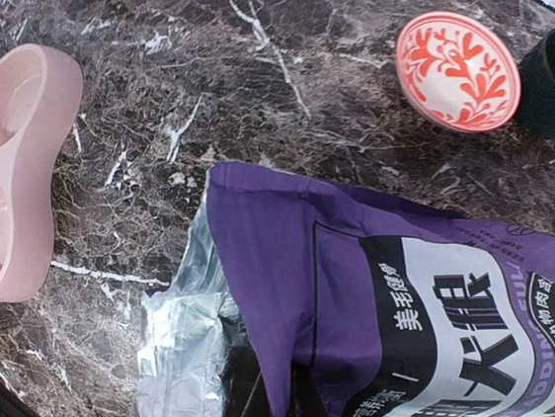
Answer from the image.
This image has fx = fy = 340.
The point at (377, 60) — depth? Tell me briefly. Around 298 mm.
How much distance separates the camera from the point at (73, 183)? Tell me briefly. 313 mm or so.
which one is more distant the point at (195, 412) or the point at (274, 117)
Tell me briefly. The point at (274, 117) is further.
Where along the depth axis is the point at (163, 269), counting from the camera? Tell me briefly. It's about 293 mm away.
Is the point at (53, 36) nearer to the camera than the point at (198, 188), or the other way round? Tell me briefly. The point at (198, 188).
